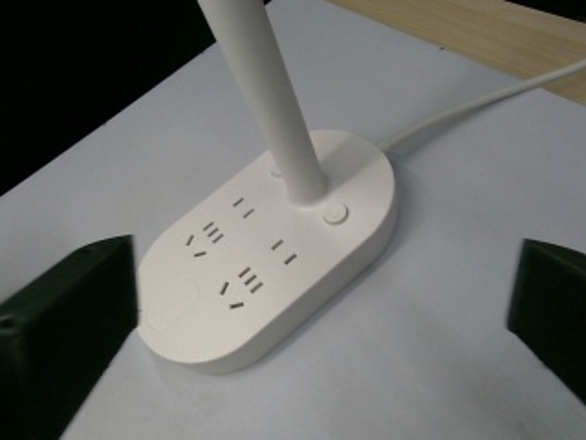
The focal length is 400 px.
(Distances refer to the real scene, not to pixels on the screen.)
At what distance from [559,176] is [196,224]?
0.221 m

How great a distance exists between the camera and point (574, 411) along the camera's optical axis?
177mm

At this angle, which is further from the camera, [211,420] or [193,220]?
[193,220]

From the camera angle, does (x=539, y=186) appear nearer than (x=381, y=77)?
Yes

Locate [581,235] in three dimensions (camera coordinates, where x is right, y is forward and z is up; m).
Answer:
(0.154, 0.216, -0.008)

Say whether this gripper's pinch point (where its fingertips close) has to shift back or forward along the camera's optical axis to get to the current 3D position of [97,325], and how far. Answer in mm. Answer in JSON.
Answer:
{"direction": "back", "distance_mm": 37}

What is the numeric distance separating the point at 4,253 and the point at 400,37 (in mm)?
393

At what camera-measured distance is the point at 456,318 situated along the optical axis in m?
0.211

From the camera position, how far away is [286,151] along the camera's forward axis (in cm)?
20.2

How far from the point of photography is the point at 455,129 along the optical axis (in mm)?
277

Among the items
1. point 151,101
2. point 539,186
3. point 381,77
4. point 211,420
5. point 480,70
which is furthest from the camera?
point 151,101

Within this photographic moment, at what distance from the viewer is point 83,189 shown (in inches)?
13.92

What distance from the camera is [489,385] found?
0.627 feet

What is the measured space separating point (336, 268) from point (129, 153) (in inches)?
9.65

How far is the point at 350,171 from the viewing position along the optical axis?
243 millimetres

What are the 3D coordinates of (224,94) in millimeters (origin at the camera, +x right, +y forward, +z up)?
(-64, 368, 117)

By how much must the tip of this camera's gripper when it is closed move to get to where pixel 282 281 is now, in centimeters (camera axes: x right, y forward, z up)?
(-1.1, 10.4, -2.5)

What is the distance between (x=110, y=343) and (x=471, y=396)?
0.575 feet

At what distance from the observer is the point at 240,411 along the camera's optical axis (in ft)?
0.707

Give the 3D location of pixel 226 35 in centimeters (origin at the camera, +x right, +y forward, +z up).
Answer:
(-2.5, 14.8, 6.9)

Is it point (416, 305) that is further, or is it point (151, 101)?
point (151, 101)

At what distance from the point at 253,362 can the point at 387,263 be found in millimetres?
96

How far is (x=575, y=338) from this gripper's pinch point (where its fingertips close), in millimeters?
62

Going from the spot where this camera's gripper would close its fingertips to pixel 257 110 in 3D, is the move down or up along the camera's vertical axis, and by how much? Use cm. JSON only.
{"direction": "up", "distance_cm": 5.8}

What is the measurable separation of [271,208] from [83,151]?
0.247m

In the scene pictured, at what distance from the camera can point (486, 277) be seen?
218mm

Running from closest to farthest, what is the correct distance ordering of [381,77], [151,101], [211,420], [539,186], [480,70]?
[211,420] < [539,186] < [480,70] < [381,77] < [151,101]
